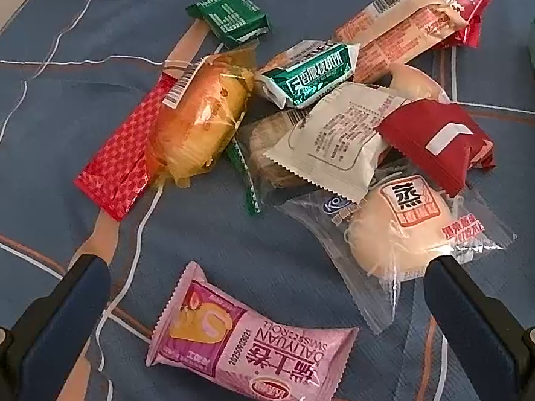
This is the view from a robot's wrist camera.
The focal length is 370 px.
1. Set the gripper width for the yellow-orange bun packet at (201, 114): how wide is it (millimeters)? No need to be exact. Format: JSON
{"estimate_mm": 50}
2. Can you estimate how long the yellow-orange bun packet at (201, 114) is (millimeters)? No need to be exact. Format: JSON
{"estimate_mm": 93}
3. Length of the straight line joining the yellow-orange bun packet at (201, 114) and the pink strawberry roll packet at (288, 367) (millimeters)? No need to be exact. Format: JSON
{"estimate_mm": 154}
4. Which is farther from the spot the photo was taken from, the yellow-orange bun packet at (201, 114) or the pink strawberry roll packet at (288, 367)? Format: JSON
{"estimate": "yellow-orange bun packet"}
